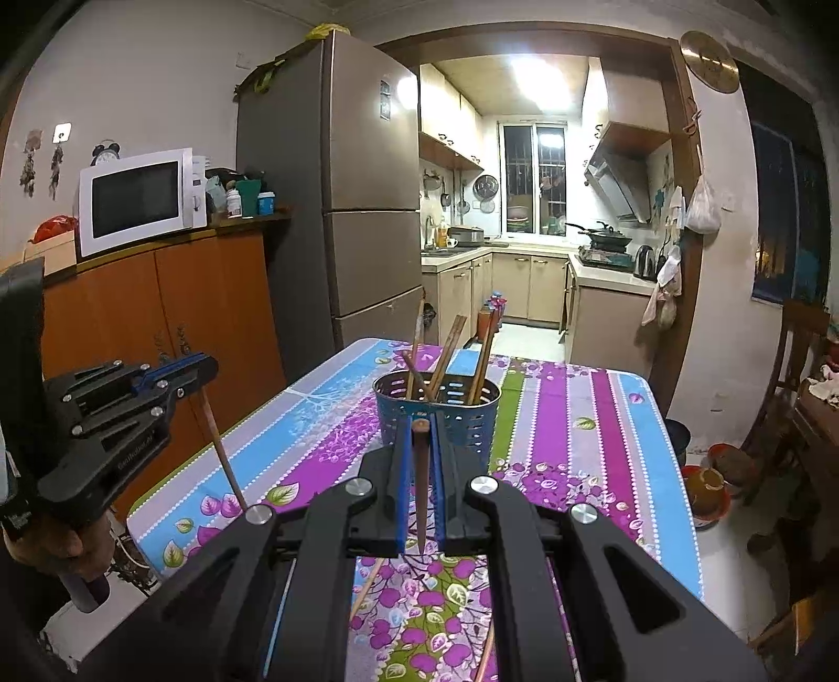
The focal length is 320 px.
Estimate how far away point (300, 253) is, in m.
1.037
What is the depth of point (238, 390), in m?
0.972
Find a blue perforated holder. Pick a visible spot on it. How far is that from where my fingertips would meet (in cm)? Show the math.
Where the fingertips would meet: at (424, 435), depth: about 12.9 cm
Blue perforated holder: at (470, 425), depth: about 35.8 cm
Forward = object depth - fingertip depth = 35.8 - 12.9 = 22.9 cm
Right of the fingertips: about 5.4 cm
Down from the fingertips: about 5.3 cm
Straight-line distance = sqrt(forward^2 + right^2 + down^2) = sqrt(22.9^2 + 5.4^2 + 5.3^2) = 24.1 cm
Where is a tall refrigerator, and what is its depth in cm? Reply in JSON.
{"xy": [330, 134], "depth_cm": 81.7}
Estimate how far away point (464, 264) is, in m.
2.291
